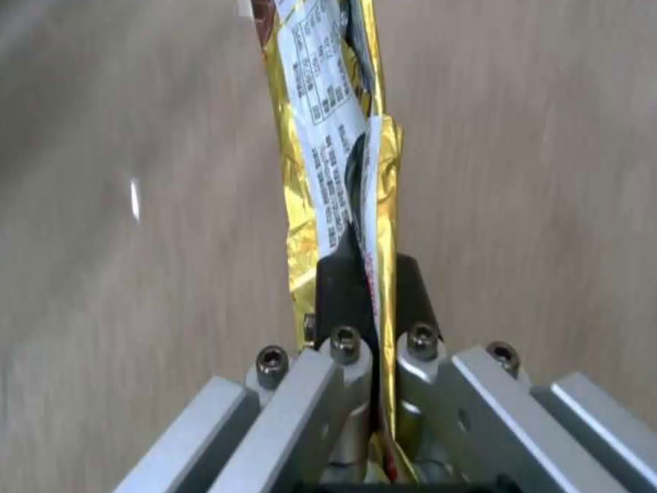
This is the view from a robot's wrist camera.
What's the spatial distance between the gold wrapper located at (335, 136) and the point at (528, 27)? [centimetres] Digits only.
26

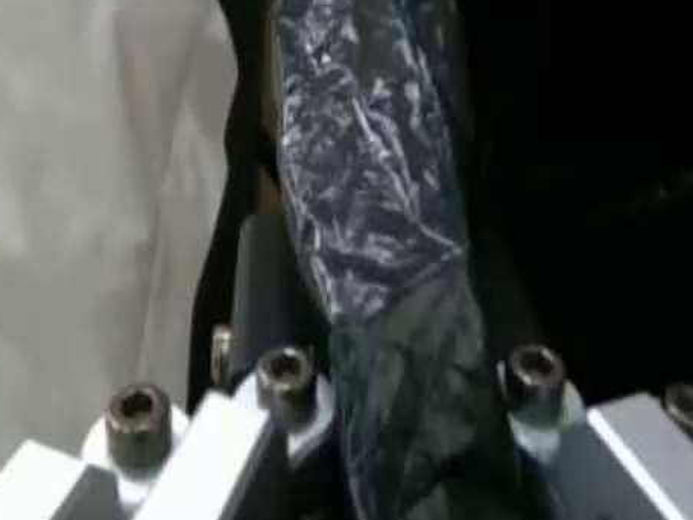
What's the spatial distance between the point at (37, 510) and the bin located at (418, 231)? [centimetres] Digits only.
5

